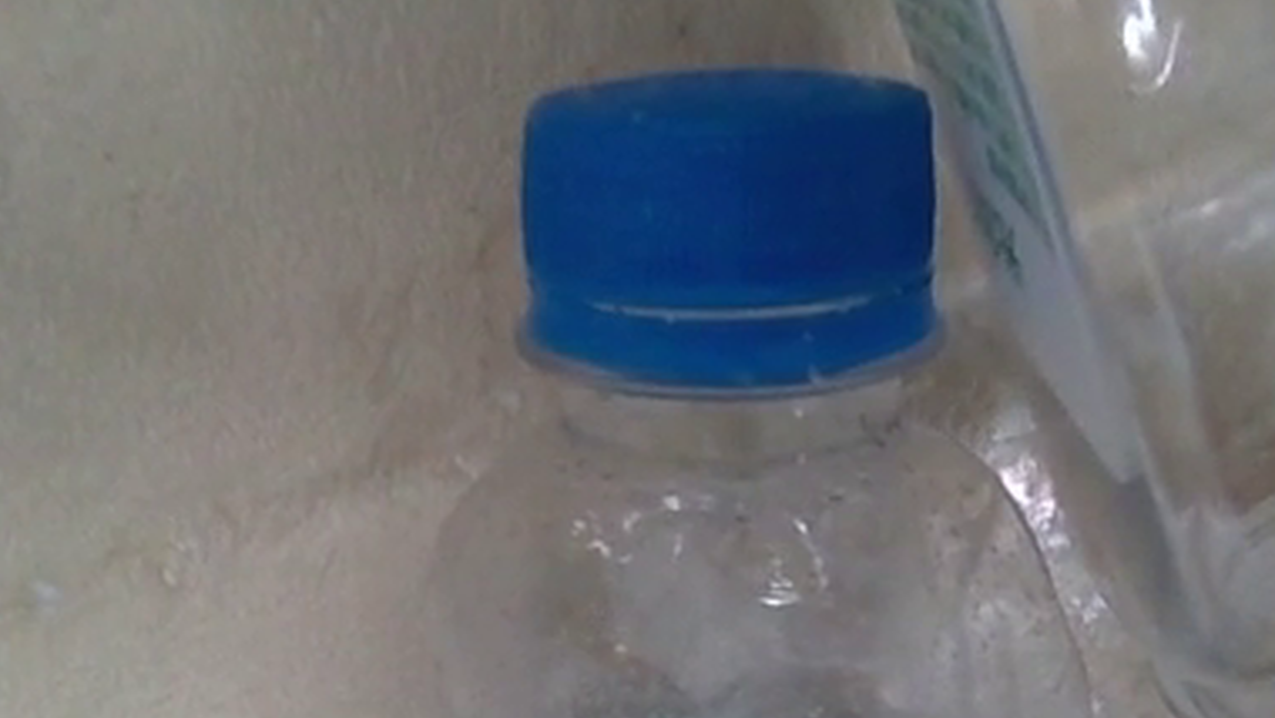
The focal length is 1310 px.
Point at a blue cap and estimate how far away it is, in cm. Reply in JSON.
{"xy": [726, 223], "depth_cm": 8.4}
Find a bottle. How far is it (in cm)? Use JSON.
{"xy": [770, 716], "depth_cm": 9.3}
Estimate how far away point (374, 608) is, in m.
0.144
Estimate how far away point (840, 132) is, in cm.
8.3
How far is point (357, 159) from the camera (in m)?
0.123
